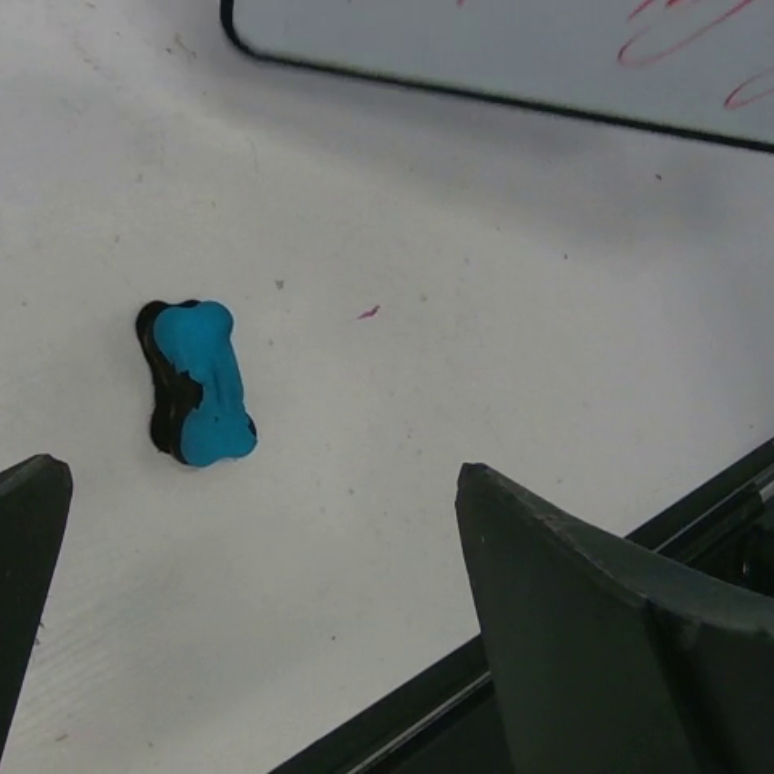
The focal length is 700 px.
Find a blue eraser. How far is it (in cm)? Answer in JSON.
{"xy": [203, 431], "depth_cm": 31.1}
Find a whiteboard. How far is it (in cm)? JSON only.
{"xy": [758, 73], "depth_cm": 30.0}
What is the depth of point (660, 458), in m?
0.493
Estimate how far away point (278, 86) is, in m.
0.374
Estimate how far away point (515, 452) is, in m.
0.427
